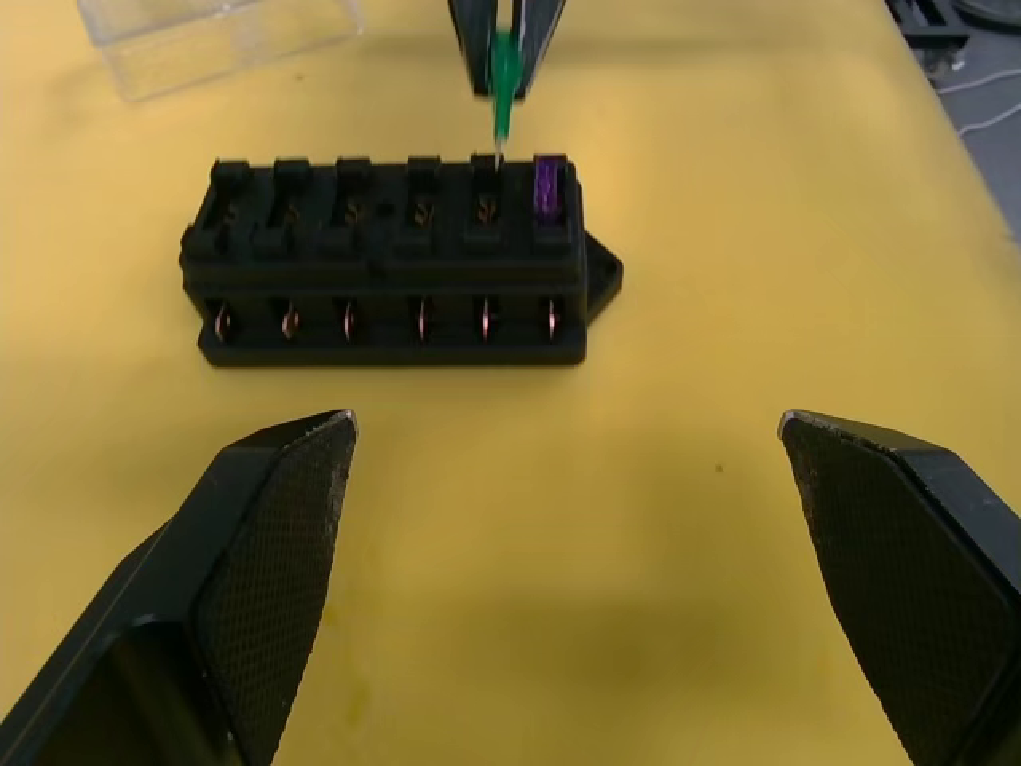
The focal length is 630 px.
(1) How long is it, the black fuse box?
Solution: 10.2cm
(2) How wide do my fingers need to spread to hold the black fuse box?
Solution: 4.8cm
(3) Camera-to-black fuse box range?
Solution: 13.5cm
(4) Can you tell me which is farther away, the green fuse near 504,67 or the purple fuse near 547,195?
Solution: the purple fuse
